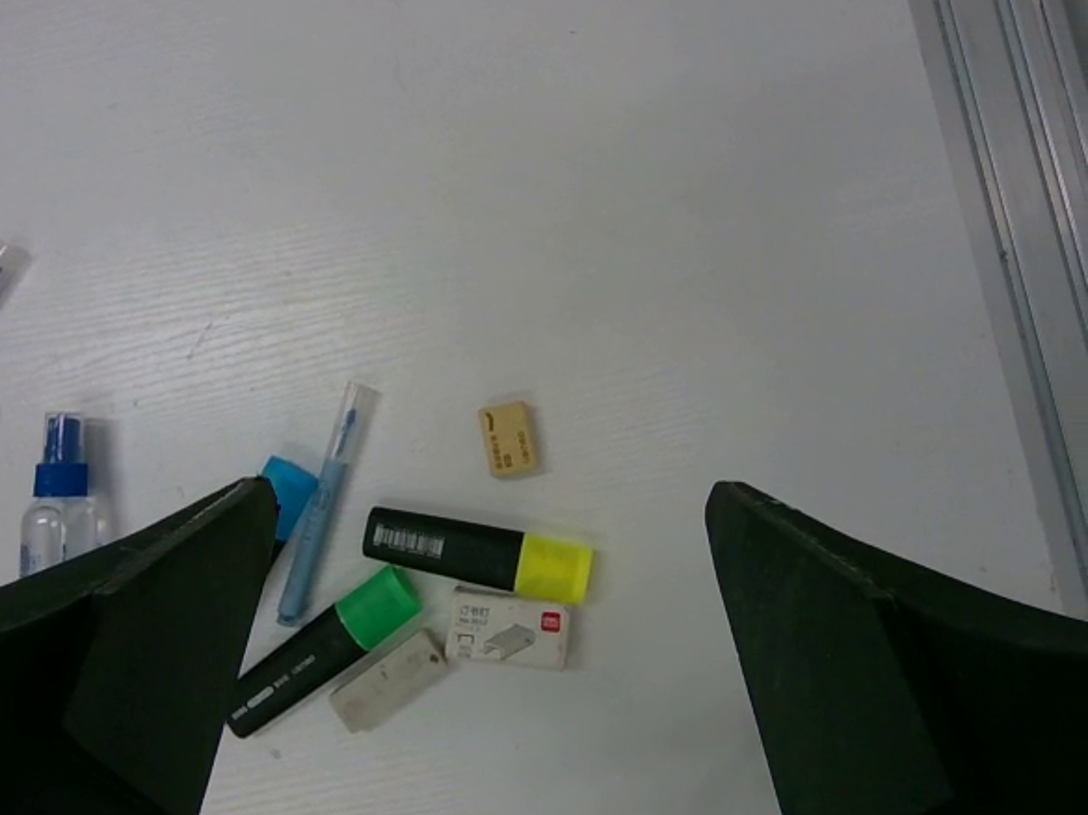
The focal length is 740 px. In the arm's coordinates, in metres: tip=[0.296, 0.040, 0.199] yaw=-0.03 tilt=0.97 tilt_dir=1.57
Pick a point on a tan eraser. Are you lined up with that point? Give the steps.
Tan eraser: pixel (506, 432)
Going straight down, the gripper lands at: (513, 485)
Gap right in the picture ≈ -0.003 m
Gap up in the picture ≈ 0.024 m
Picture right, in the arm's axes = (cos(yaw), sin(yaw)) = (cos(-0.03), sin(-0.03)) = (1.000, -0.030)
Picture up, in the arm's axes = (-sin(yaw), cos(yaw)) = (0.030, 1.000)
Move = gap right × picture right + gap up × picture up = -0.003 × (1.000, -0.030) + 0.024 × (0.030, 1.000) = (-0.002, 0.024) m
Target = tip + move = (0.296, 0.040) + (-0.002, 0.024) = (0.294, 0.064) m
Length of the move = √((-0.002)² + 0.024²) = 0.024 m
Lined up (within 0.02 m)? 0.024 ≥ 0.02, so no
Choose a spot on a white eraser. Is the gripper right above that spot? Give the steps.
White eraser: pixel (512, 629)
Going straight down, the gripper lands at: (513, 485)
Gap right in the picture ≈ 0.000 m
Gap up in the picture ≈ -0.064 m
Picture right, in the arm's axes = (cos(yaw), sin(yaw)) = (cos(-0.03), sin(-0.03)) = (1.000, -0.030)
Picture up, in the arm's axes = (-sin(yaw), cos(yaw)) = (0.030, 1.000)
Move = gap right × picture right + gap up × picture up = 0.000 × (1.000, -0.030) + (-0.064) × (0.030, 1.000) = (-0.002, -0.064) m
Target = tip + move = (0.296, 0.040) + (-0.002, -0.064) = (0.294, -0.024) m
Length of the move = √((-0.002)² + (-0.064)²) = 0.064 m
Lined up (within 0.02 m)? 0.064 ≥ 0.02, so no
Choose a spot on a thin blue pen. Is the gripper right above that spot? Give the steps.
Thin blue pen: pixel (358, 400)
Going straight down, the gripper lands at: (513, 485)
Gap right in the picture ≈ -0.073 m
Gap up in the picture ≈ 0.040 m
Picture right, in the arm's axes = (cos(yaw), sin(yaw)) = (cos(-0.03), sin(-0.03)) = (1.000, -0.030)
Picture up, in the arm's axes = (-sin(yaw), cos(yaw)) = (0.030, 1.000)
Move = gap right × picture right + gap up × picture up = -0.073 × (1.000, -0.030) + 0.040 × (0.030, 1.000) = (-0.072, 0.042) m
Target = tip + move = (0.296, 0.040) + (-0.072, 0.042) = (0.224, 0.082) m
Length of the move = √((-0.072)² + 0.042²) = 0.083 m
Lined up (within 0.02 m)? 0.083 ≥ 0.02, so no
